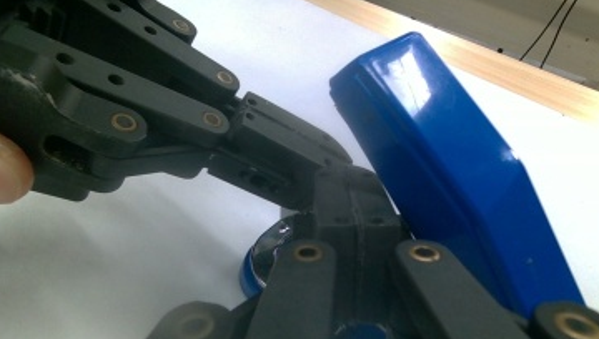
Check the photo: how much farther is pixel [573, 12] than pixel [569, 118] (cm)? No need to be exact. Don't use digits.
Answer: eighty-two centimetres
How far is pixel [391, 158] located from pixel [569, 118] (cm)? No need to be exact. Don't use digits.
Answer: twenty-two centimetres
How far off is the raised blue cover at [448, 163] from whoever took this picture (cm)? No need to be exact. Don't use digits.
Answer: seven centimetres
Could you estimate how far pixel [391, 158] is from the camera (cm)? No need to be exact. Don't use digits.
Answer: seven centimetres
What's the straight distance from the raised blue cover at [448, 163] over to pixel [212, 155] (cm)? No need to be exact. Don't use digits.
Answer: six centimetres
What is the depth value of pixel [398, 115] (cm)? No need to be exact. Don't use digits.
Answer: seven centimetres
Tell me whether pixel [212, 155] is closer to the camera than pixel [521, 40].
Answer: yep
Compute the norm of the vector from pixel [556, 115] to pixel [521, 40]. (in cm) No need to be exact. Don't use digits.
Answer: one hundred thirteen centimetres
